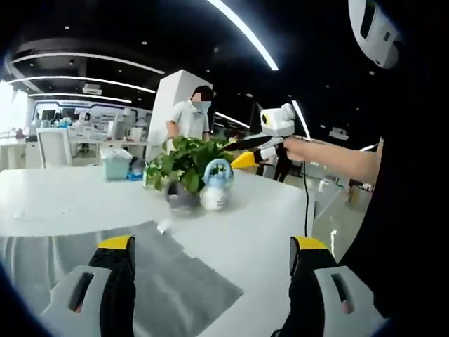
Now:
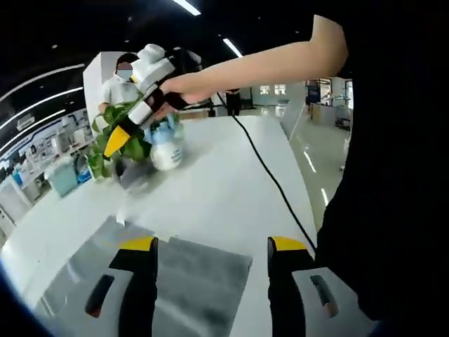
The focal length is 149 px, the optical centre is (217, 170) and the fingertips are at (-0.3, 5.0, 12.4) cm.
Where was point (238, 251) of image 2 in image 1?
[237, 284]
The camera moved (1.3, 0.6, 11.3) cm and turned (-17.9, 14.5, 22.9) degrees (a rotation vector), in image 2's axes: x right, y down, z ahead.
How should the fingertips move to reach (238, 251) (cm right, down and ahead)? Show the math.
Match in image 1: (237, 284)
Lens distortion: too large to triangulate
Estimated depth ≈ 20.8 cm
Right of the camera ≈ 3.2 cm
Down from the camera ≈ 12.7 cm
From the fingertips = (right, down, depth) - fingertips = (3.2, 12.7, 20.8) - (-0.3, 5.0, 12.4) = (3.5, 7.7, 8.4) cm
Would the fingertips close on that exact spot? no
